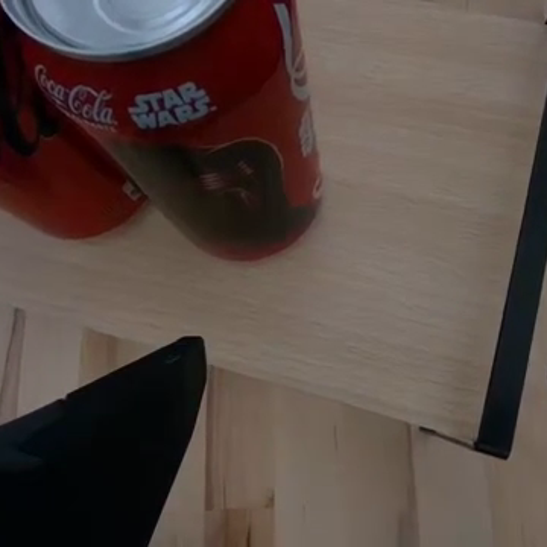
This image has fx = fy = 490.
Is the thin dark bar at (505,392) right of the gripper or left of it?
Right.
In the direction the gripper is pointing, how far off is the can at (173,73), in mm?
Around 9 millimetres forward.
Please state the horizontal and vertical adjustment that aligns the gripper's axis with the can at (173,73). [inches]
It's 1.7 inches left and 2.4 inches up.
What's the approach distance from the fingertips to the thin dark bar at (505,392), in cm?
4.2 centimetres ahead.
